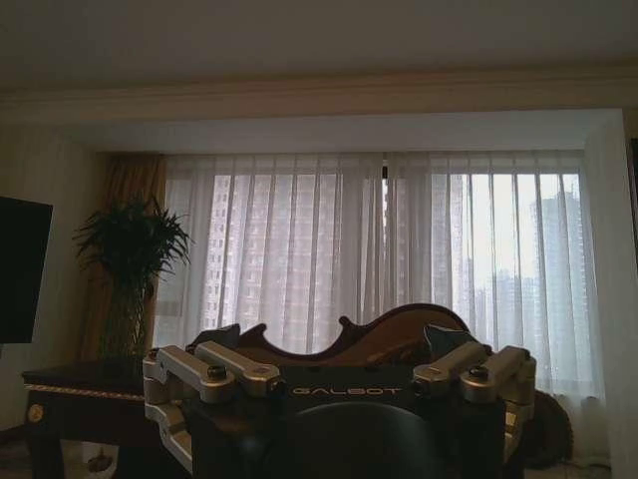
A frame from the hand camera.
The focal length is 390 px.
> I'm trying to figure out how much farther back the spot at pixel column 294, row 234 is than the spot at pixel column 572, row 131. Any idea, in meters? Answer in JSON.
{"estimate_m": 0.73}
> What's the depth of the spot at pixel column 17, row 90 in this frame, in meters? Answer in JSON.
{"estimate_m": 2.77}
> Which is closer to where the photo was taken from, the spot at pixel column 430, row 264 or the spot at pixel column 308, row 20? Answer in JSON.
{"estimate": "spot at pixel column 308, row 20"}
